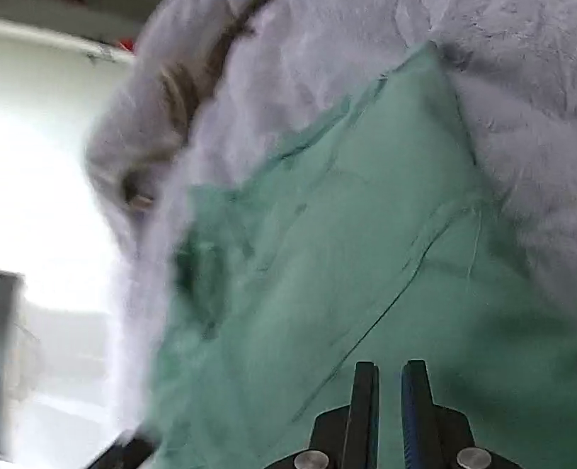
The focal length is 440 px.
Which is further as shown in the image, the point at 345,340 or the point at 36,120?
the point at 36,120

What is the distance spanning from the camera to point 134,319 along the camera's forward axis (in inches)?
27.65

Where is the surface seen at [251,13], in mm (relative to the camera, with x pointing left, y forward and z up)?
(53, 458, 252)

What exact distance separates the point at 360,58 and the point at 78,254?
1.75 m

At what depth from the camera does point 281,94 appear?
33.8cm

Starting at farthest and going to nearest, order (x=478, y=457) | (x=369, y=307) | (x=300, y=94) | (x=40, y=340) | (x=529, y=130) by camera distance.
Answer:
1. (x=40, y=340)
2. (x=300, y=94)
3. (x=369, y=307)
4. (x=529, y=130)
5. (x=478, y=457)

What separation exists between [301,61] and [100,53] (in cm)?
212.2

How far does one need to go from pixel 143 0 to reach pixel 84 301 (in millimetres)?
2525

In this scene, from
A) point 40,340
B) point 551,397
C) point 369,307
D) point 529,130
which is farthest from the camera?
point 40,340

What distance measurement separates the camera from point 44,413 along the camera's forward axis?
52.30 inches

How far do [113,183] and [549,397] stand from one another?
0.73 meters

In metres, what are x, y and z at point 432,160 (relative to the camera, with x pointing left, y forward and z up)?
(-0.054, 0.160, 0.029)

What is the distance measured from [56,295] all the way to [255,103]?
1.54 m

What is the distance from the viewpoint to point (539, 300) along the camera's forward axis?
0.373 feet

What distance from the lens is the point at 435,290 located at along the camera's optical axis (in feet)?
0.47

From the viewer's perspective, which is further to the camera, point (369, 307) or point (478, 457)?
point (369, 307)

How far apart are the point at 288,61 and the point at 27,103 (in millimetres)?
2092

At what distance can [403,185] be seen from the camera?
17.0cm

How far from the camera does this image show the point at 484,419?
0.11 metres

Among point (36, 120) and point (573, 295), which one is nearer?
point (573, 295)

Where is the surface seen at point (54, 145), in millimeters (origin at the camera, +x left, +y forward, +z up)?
(1133, 1847, 427)

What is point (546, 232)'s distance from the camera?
119mm

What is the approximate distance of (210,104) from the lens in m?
0.54
